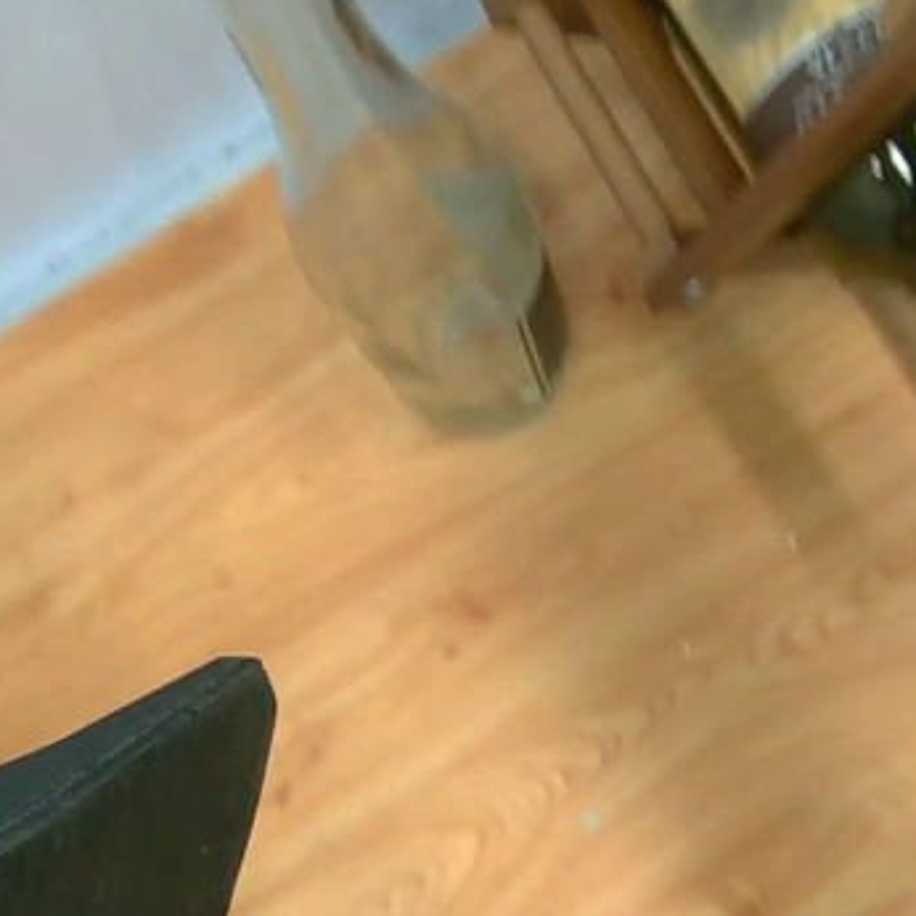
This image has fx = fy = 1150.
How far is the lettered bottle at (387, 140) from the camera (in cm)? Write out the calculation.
Real size ≈ 5.8 cm
Edges: (280, 185), (459, 111)
Size in the image = √((459 − 280)² + (185 − 111)²) = 194 px
Distance from the camera = focal length × real size / size in the image = 1150 × 5.8 / 194 = 34.4 cm
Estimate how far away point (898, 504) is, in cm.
49.5
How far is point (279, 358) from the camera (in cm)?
53.5
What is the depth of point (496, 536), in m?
0.51
